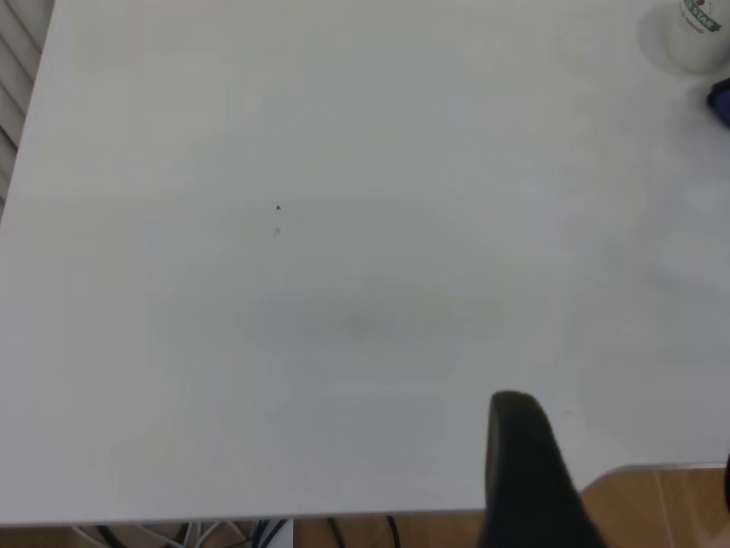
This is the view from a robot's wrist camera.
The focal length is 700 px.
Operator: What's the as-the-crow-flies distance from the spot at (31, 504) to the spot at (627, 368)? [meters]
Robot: 0.415 meters.
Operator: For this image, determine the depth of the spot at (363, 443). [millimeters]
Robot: 477 millimeters.
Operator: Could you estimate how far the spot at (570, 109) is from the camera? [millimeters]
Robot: 598 millimeters.
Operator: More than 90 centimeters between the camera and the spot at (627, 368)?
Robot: No.
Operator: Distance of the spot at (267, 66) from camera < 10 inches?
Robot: No.
